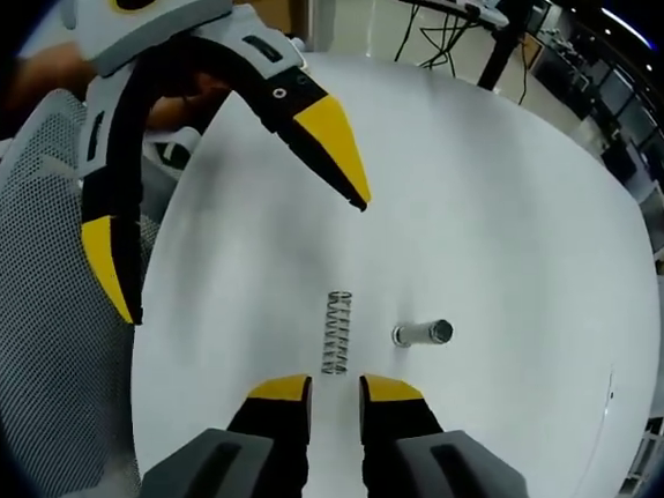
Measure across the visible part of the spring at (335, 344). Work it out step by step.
True size: about 5.5 cm
Edges: (333, 375), (340, 291)
Apparent size = sqrt((340 - 333)^2 + (375 - 291)^2) = 84 px
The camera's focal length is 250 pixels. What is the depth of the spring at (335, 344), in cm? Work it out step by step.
Depth = focal length * true size / apparent size = 250 * 5.5 / 84 = 16.4 cm
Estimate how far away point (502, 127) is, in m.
0.229
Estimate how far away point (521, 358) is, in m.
0.147
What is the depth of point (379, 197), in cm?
18.4
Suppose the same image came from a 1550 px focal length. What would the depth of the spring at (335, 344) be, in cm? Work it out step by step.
Depth = focal length * true size / apparent size = 1550 * 5.5 / 84 = 101.5 cm
